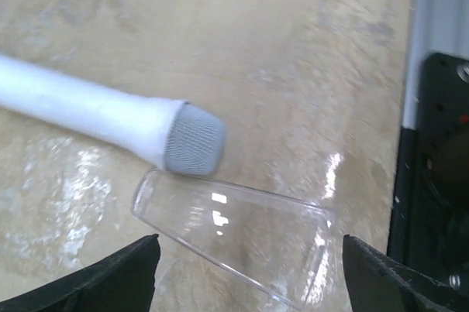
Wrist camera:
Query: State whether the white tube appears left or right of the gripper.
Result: left
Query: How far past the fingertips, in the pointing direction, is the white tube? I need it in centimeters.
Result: 8.8 cm
